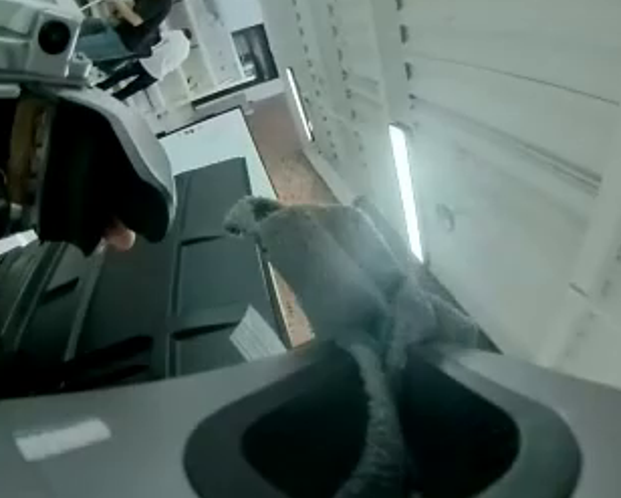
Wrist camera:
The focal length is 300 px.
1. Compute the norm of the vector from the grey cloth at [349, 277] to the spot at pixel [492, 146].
Around 1721 mm.
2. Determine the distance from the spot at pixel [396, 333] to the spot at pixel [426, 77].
Around 2096 mm.
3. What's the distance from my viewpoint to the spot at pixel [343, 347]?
Around 102 mm.
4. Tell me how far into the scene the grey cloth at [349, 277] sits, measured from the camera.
Around 103 mm.
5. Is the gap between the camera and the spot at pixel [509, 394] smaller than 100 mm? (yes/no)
Yes.
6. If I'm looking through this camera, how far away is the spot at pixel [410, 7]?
Around 1478 mm.
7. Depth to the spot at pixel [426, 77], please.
Around 1698 mm.
